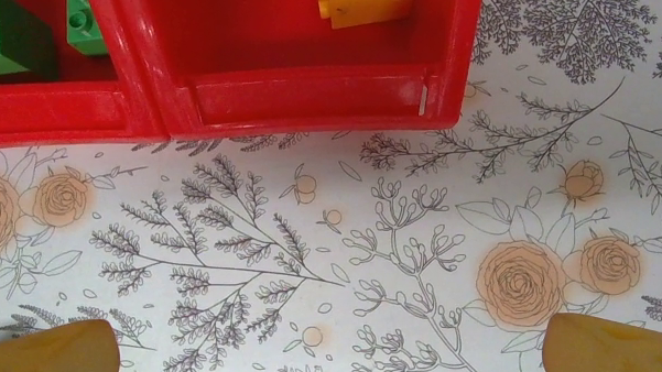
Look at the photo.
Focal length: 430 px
If the right half of the photo were blacked out, could you still see the green block seen at (10,41)?
=> yes
Would a small pan to the right move the red tray seen at (220,52) closer to the edge of the picture?
=> yes
If I add a logo on one half, which half makes it overlap the part of the red tray seen at (220,52), right or left?
=> left
